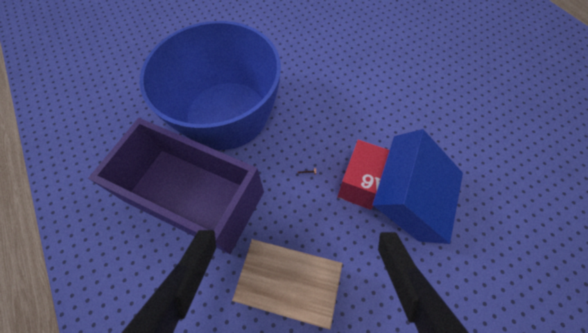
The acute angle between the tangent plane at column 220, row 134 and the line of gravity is 12°.
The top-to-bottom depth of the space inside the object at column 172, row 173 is 0.053 metres.
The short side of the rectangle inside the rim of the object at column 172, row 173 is 0.060 metres.
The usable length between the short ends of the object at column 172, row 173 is 0.120 metres.
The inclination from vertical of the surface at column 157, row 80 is 12°.
